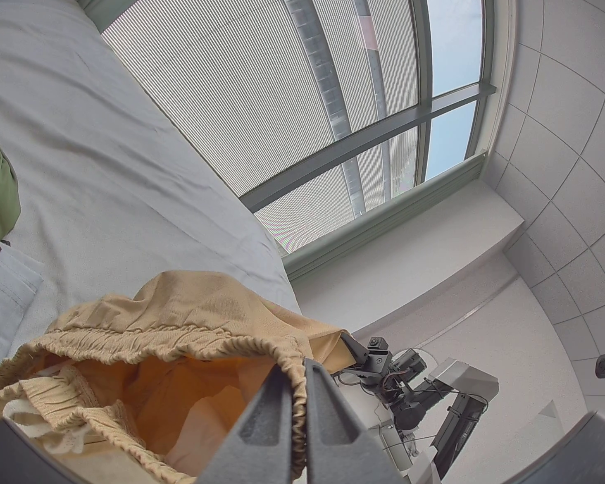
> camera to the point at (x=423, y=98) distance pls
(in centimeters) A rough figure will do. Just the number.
140
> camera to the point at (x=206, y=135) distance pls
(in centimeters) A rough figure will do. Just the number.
112
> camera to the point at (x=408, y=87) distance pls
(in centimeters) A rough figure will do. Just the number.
134
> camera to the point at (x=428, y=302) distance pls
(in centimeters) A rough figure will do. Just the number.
236
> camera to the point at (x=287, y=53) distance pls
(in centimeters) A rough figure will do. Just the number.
94
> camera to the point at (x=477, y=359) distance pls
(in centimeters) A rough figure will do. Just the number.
189
